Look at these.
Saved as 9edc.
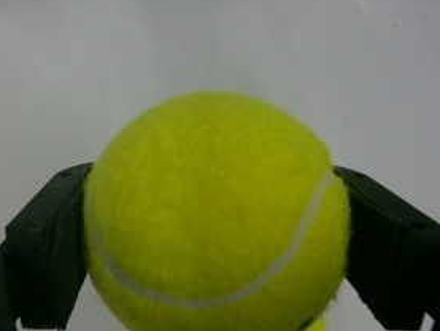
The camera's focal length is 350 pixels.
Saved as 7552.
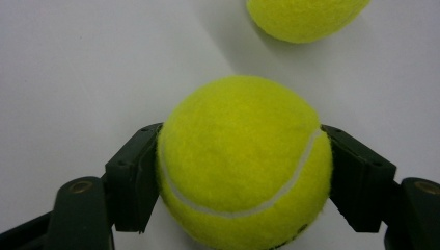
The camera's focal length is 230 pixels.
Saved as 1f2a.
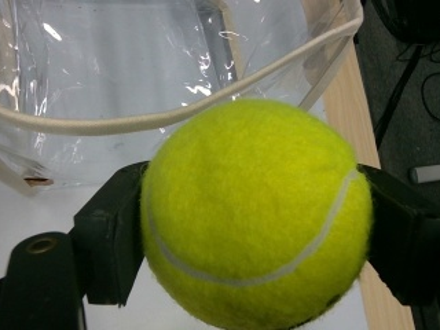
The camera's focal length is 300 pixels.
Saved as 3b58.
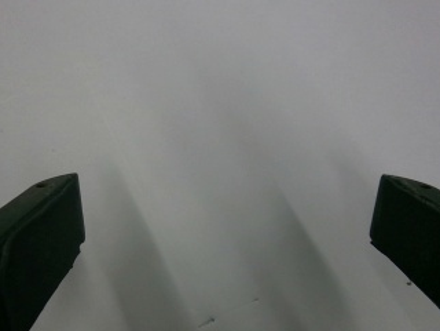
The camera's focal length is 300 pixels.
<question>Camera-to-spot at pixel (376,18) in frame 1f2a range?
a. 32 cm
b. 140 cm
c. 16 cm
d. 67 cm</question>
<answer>b</answer>
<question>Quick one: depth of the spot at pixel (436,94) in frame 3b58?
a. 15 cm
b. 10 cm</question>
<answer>a</answer>
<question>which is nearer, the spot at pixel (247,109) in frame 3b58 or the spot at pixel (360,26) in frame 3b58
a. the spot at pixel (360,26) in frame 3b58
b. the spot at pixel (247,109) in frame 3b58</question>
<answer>b</answer>
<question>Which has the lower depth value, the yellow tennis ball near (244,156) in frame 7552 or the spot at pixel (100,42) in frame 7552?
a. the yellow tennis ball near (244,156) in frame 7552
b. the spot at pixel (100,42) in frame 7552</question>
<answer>a</answer>
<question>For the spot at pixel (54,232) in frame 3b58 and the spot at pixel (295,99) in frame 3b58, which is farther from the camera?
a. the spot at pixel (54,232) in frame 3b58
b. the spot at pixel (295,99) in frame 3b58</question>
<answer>b</answer>
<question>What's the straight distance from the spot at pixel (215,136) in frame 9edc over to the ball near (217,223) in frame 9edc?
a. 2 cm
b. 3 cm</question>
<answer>a</answer>
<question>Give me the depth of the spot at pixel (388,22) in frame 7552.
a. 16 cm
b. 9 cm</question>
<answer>a</answer>
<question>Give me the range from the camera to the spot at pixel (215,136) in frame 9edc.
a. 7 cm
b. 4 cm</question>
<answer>a</answer>
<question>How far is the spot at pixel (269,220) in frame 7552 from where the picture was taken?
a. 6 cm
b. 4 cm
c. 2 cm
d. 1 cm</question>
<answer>a</answer>
